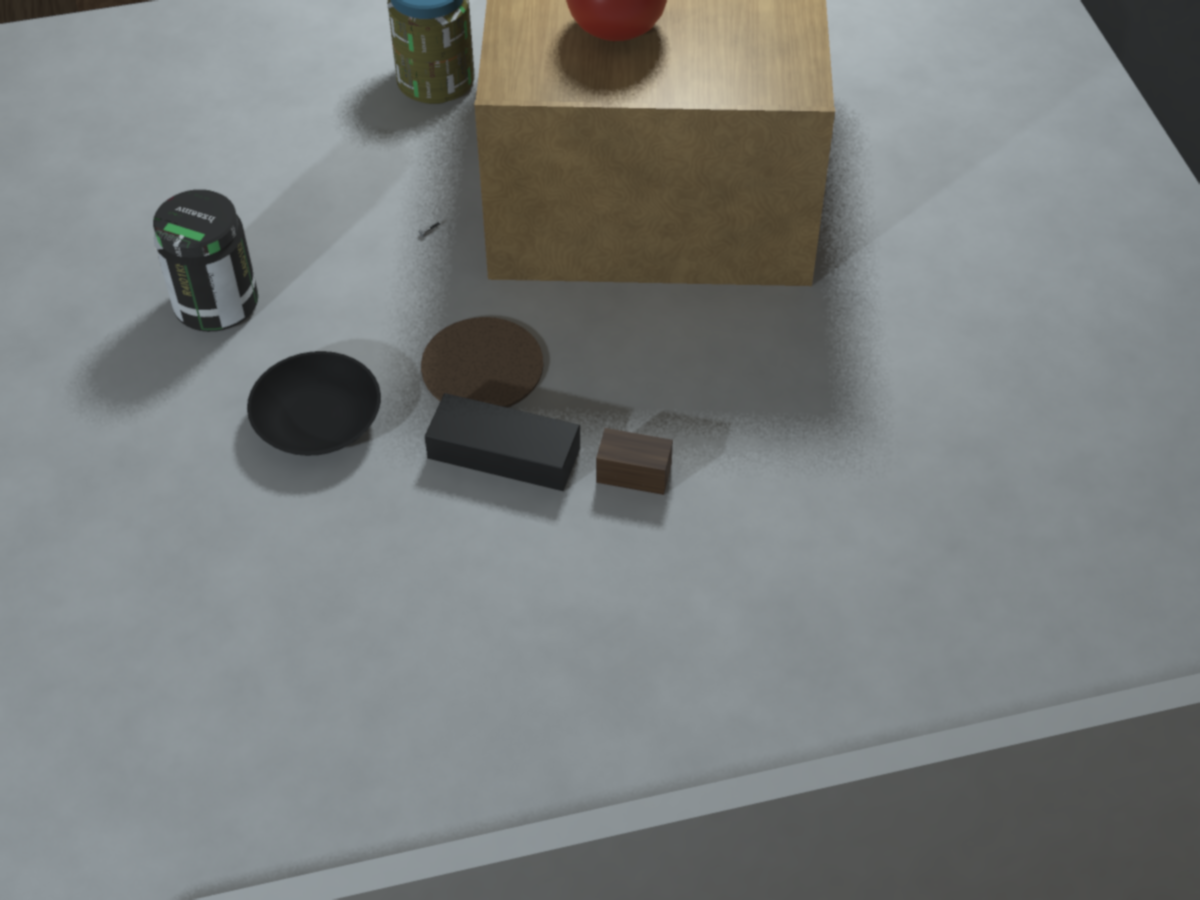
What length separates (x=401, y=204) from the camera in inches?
62.98

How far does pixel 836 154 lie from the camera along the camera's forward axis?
64.51 inches

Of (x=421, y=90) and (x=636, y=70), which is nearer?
(x=636, y=70)

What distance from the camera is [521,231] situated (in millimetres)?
1494

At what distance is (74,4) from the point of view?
296.2cm

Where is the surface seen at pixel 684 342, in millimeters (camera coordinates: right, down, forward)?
(72, -91, 1497)

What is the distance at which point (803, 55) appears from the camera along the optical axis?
1.42 metres

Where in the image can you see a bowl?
(314, 403)

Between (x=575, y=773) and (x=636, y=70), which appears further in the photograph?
(x=636, y=70)

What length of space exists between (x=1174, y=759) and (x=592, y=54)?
69.9cm

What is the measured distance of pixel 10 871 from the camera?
1.21m

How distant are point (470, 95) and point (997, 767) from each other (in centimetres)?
86.2

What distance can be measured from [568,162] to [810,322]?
0.25m

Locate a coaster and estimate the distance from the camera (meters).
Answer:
[483,361], 1.479 meters

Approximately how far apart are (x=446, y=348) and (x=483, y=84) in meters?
0.23

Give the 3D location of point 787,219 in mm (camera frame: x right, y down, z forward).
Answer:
(157, -193, 1473)

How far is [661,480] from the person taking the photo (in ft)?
4.54

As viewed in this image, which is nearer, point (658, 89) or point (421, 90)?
point (658, 89)

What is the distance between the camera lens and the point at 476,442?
1.39 meters
